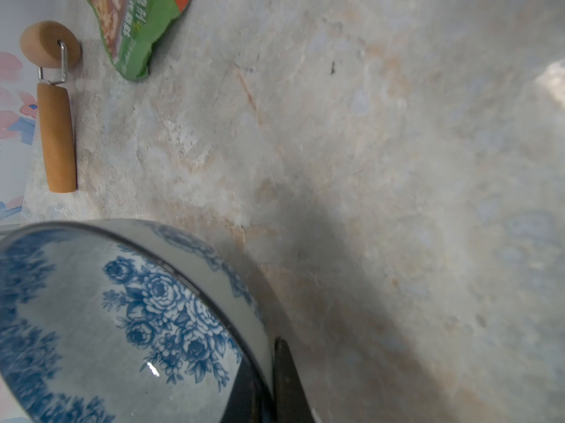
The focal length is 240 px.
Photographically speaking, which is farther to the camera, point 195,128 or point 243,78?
point 195,128

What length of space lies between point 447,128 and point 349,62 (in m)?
0.039

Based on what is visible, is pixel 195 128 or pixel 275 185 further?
pixel 195 128

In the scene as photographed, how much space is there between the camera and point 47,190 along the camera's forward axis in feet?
0.947

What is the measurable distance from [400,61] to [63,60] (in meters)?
0.252

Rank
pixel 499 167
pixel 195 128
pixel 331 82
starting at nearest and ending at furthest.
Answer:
pixel 499 167, pixel 331 82, pixel 195 128

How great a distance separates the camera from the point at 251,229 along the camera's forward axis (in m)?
0.118

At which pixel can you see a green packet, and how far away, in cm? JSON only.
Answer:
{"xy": [139, 32], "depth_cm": 14.2}

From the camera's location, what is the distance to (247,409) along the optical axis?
6.0cm

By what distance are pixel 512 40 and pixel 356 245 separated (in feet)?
0.223

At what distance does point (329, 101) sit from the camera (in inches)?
3.63

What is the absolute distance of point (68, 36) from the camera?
0.185 m

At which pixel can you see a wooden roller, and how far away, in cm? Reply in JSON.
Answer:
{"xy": [55, 142], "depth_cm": 20.9}

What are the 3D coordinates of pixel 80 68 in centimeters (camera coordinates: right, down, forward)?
(-18.1, -12.0, 20.3)

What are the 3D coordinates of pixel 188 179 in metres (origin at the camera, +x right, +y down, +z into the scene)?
(-0.058, -0.018, 0.141)

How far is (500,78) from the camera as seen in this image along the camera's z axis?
0.069 meters

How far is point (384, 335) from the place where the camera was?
0.090 meters

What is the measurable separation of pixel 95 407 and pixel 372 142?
0.547ft

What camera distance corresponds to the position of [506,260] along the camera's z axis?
0.233 ft
